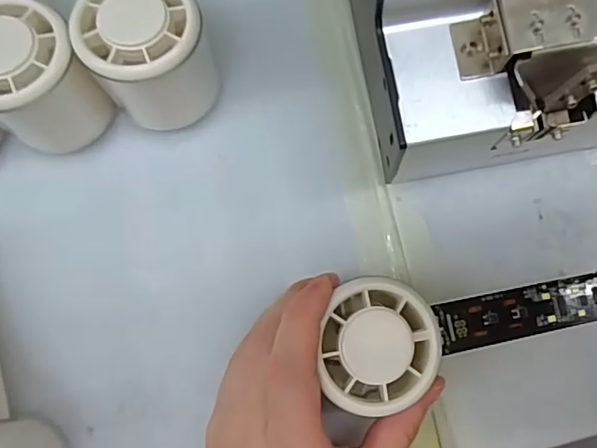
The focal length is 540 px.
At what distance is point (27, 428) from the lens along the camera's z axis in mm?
284

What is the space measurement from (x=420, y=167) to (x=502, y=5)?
0.103 meters

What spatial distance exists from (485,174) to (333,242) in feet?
0.301

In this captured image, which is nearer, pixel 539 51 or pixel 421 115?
pixel 539 51

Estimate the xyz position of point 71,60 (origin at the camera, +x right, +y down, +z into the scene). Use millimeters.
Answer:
(-101, -74, 258)

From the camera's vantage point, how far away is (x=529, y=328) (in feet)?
0.791

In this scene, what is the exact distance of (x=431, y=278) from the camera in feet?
0.916

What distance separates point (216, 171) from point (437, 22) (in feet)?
0.475

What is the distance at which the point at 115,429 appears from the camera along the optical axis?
28.8cm

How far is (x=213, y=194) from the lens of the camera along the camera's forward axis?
0.996 ft

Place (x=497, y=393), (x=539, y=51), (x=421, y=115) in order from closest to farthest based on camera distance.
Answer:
(x=539, y=51), (x=421, y=115), (x=497, y=393)

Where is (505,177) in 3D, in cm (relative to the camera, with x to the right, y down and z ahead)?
(11.5, -2.5, 28.4)

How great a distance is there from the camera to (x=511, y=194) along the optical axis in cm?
28.2

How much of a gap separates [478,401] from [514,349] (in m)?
0.033

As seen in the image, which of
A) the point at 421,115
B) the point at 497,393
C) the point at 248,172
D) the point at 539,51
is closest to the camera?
the point at 539,51

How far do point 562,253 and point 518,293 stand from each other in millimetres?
51

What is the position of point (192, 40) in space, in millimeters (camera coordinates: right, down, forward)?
(-47, -85, 256)

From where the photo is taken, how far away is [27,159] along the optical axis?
1.014 feet

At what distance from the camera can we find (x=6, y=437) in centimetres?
27.5

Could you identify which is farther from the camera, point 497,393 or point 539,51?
point 497,393

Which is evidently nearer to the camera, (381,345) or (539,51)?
(539,51)

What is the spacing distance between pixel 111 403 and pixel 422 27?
0.240m
